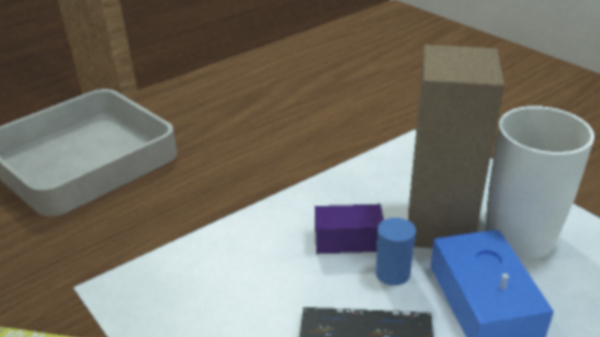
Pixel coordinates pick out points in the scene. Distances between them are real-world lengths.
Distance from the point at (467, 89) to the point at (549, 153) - 9 cm
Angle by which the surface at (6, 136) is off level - 89°
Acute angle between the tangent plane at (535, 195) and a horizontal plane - 89°
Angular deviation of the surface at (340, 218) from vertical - 90°
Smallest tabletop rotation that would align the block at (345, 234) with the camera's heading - 90°
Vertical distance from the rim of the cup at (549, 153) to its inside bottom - 13 cm
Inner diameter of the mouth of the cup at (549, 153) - 8 cm
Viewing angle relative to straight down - 55°
